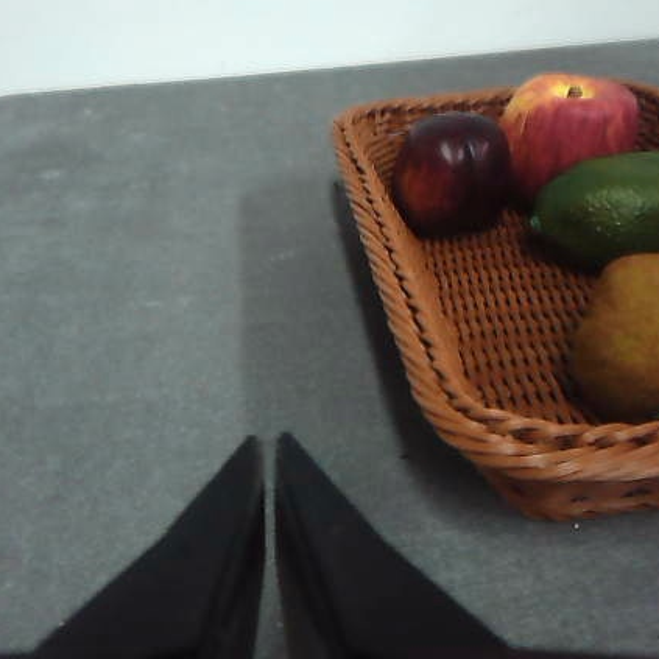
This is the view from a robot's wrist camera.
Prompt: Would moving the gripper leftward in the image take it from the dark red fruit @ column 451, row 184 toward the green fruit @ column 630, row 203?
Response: no

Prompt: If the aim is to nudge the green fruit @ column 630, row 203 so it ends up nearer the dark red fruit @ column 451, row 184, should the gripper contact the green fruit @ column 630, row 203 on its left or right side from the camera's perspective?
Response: right

